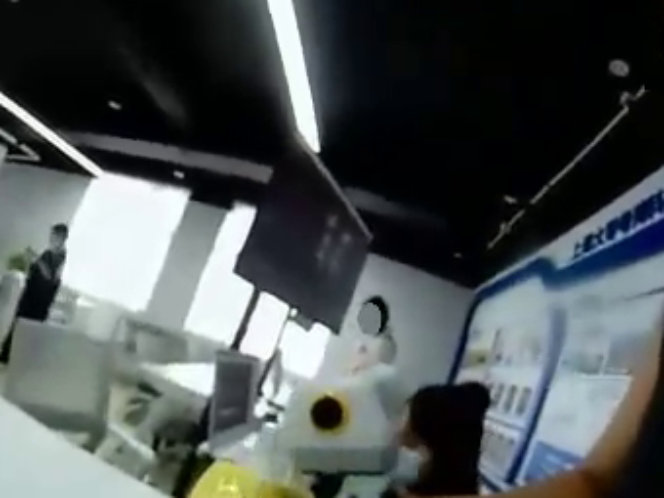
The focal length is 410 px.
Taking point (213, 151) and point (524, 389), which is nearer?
point (524, 389)

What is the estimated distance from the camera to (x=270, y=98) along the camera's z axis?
3168 millimetres

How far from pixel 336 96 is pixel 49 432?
2.68m

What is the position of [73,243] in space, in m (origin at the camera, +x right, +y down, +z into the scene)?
(-3.369, -0.165, 4.694)

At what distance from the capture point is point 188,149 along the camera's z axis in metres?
4.17

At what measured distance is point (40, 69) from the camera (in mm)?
2954

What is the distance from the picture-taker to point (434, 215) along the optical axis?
400.5cm

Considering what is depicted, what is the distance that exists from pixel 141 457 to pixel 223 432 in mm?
529

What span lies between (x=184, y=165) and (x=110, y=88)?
4.004ft

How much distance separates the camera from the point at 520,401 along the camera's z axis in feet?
7.75

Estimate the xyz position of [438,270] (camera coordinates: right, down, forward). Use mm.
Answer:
(1220, 220, 4623)

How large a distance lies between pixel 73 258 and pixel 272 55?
3.84 m

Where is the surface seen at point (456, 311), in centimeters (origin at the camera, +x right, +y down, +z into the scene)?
(140.4, 65.7, 446.5)

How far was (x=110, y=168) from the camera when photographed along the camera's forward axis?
491.2 cm

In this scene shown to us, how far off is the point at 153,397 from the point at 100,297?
120.09 inches

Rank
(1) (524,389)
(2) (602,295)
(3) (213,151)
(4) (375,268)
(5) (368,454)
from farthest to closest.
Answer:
(4) (375,268), (3) (213,151), (1) (524,389), (2) (602,295), (5) (368,454)

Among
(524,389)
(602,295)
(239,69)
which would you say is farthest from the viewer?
(239,69)

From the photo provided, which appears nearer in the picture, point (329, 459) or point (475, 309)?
point (329, 459)

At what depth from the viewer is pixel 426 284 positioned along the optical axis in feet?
15.04

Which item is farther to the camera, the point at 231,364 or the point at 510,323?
the point at 510,323

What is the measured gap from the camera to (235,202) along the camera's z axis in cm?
502.3

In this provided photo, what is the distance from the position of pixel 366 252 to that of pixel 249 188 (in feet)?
11.28

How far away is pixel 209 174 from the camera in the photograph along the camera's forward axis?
4.33m
